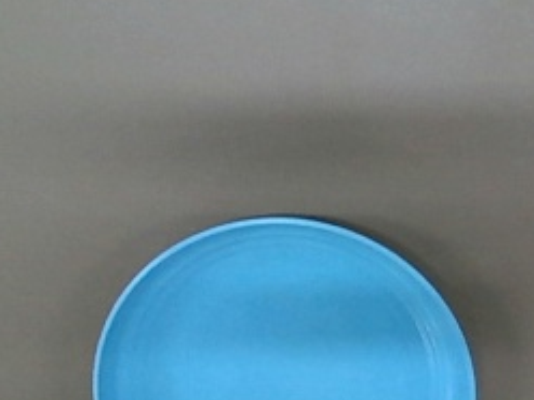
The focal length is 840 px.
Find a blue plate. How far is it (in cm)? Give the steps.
Position in the image: (287, 388)
Edges: (95, 391), (474, 391)
Apparent span = 474 - 95 = 379 px
Actual span ~ 19.6 cm
Depth = focal length * actual span / apparent span = 840 * 19.6 / 379 = 43.4 cm
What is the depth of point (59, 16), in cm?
40.5
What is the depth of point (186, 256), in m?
0.420
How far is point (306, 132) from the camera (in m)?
0.418
